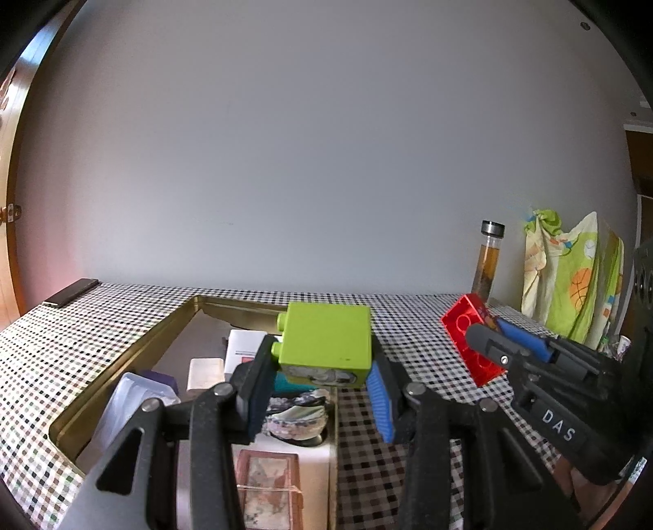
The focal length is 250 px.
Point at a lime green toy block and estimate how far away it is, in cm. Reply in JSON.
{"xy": [325, 348], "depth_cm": 10.1}
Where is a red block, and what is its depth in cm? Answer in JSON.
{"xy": [468, 312], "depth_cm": 15.9}
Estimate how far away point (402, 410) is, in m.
0.07
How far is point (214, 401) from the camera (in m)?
0.07
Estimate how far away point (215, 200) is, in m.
0.47
